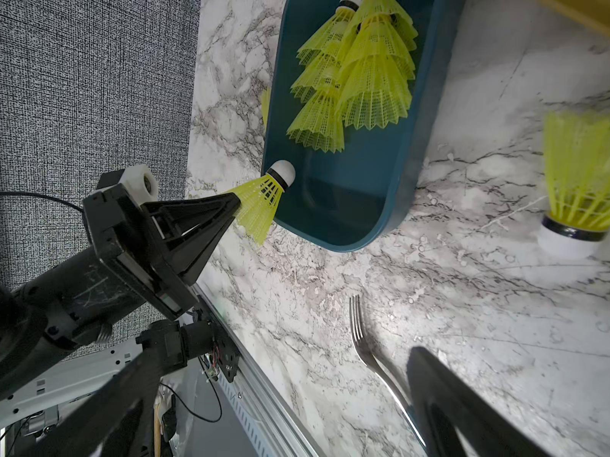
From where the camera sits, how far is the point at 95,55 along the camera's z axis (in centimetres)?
49.9

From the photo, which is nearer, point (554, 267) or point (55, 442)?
point (55, 442)

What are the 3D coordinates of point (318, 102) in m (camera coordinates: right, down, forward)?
(0.012, -0.118, 0.257)

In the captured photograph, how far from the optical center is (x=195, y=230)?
0.672 feet

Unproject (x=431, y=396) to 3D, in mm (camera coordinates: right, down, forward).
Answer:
(40, 51, 89)

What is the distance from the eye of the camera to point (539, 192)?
0.617 feet

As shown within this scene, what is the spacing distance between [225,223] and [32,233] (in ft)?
2.040

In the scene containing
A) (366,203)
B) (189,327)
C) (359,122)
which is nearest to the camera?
(359,122)

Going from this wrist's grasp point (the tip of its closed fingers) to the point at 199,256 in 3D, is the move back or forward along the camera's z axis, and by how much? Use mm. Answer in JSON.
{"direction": "forward", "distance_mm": 111}

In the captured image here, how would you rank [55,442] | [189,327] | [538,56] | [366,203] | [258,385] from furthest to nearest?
[189,327], [258,385], [366,203], [538,56], [55,442]

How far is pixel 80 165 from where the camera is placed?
542 mm

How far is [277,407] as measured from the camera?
0.401 meters

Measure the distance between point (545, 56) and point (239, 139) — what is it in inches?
15.38

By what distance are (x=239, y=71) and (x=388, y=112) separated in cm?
32.7

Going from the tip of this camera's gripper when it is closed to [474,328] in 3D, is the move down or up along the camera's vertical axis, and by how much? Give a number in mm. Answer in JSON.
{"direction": "down", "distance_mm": 25}

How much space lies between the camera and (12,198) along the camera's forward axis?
480mm

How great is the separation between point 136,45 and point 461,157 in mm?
692

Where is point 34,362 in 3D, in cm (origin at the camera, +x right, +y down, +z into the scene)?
(-17.6, 8.1, 15.2)

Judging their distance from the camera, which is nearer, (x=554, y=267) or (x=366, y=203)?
(x=554, y=267)

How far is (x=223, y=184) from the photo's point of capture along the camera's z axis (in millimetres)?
498

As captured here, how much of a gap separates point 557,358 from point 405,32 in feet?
0.815

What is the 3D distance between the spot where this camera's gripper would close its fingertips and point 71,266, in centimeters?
17.2

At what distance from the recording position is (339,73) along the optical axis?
22.8 centimetres

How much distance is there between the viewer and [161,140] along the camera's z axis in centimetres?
63.9

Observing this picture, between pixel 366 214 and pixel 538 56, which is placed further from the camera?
pixel 366 214

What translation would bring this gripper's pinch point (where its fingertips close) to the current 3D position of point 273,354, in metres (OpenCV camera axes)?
(-0.044, 0.137, 0.309)

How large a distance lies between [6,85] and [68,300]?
57.2 cm
